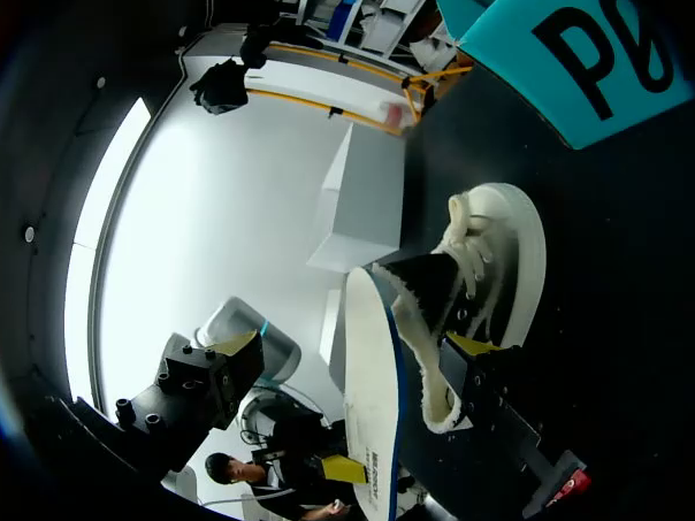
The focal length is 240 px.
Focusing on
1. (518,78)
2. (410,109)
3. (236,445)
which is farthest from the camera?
(410,109)

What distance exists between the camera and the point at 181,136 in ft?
4.892

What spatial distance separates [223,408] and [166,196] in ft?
6.543

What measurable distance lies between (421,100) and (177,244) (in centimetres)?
240.8

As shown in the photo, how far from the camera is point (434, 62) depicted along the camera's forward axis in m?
1.674

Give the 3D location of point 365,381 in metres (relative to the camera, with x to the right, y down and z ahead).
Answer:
(0.013, 0.090, 0.165)

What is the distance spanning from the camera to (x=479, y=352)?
3.25 inches

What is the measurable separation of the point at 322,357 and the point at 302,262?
668mm

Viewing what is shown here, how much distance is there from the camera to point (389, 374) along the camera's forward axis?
0.131m

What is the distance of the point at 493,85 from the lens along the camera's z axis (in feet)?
0.801

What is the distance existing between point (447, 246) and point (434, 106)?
403 mm

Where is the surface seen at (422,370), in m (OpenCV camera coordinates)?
(0.077, 0.115, 0.226)

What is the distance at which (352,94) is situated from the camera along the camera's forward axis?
6.139ft

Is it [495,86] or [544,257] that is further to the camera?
[495,86]

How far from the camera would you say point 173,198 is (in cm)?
145.7

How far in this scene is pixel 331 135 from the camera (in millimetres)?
1852

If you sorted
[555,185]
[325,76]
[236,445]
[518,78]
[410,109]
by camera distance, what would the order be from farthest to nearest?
[410,109] → [325,76] → [236,445] → [555,185] → [518,78]

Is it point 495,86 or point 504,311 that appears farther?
point 495,86

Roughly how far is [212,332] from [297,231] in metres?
1.449

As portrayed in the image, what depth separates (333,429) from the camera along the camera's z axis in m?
0.242

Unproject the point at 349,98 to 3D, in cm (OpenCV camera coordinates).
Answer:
(0.7, -151.5, 191.8)

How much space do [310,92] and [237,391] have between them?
2426 millimetres

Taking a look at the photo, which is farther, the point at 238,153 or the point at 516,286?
the point at 238,153
